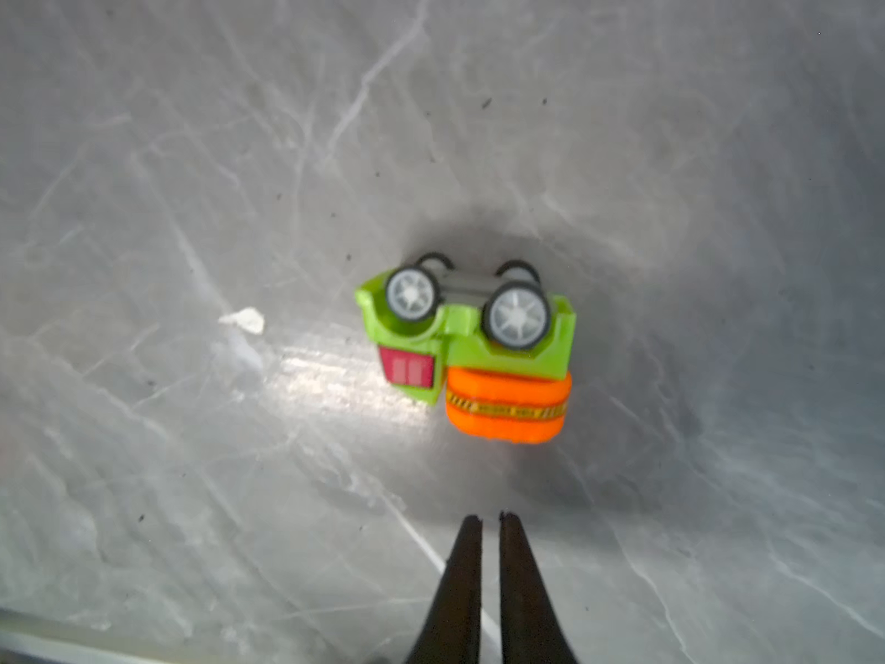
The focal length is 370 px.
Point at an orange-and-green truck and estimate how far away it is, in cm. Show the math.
Position in the image: (470, 335)
Edges: (369, 337), (570, 355)
Span in the image = √((570 − 369)² + (355 − 337)²) = 202 px
Actual span ≈ 4.4 cm
Distance from the camera = focal length × actual span / span in the image = 370 × 4.4 / 202 = 8.1 cm
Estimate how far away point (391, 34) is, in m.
0.092
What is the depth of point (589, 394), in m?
0.106
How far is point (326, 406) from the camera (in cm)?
11.3
